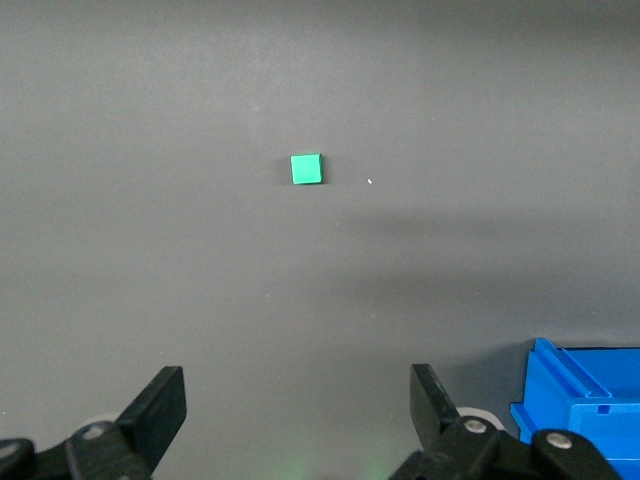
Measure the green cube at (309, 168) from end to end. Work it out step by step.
Real span ≈ 3.8 cm
Edge pixels: (292, 170), (321, 168)
Apparent span = √((321 − 292)² + (170 − 168)²) = 29 px
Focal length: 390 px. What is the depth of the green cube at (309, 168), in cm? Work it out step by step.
Depth = focal length × real span ÷ apparent span = 390 × 3.8 ÷ 29 = 51.1 cm
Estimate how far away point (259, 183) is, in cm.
53.4
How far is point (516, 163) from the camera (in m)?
0.51
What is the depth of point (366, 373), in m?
0.60
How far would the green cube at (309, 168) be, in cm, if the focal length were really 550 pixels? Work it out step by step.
Depth = focal length × real span ÷ apparent span = 550 × 3.8 ÷ 29 = 72.1 cm
